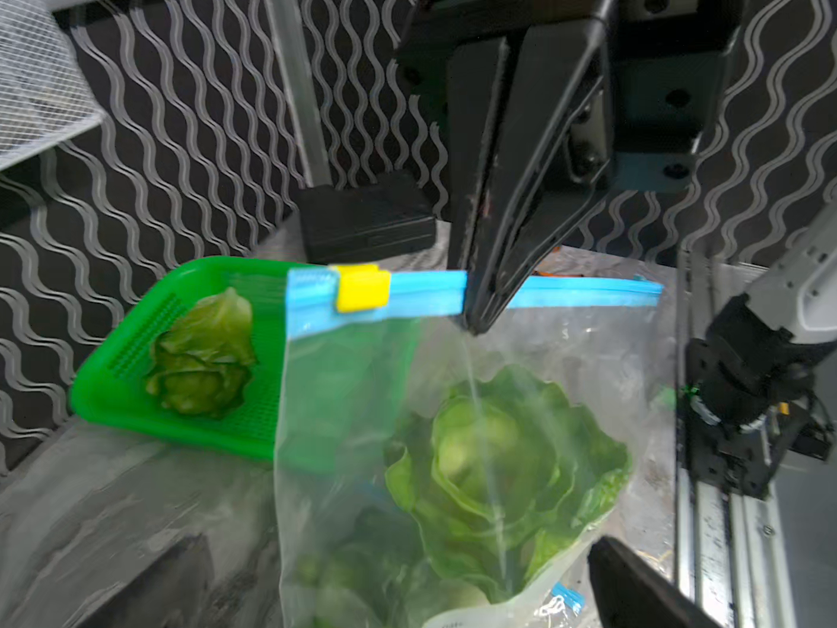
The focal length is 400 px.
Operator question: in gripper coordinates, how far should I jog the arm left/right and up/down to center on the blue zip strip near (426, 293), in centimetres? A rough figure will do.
right by 1 centimetre; up by 5 centimetres
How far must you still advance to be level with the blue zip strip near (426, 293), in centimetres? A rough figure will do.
4 centimetres
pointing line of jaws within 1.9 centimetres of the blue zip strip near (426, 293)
no
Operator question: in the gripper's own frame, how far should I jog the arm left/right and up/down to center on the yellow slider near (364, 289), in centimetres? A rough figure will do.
left by 1 centimetre, up by 5 centimetres
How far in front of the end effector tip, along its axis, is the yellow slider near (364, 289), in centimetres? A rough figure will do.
3 centimetres
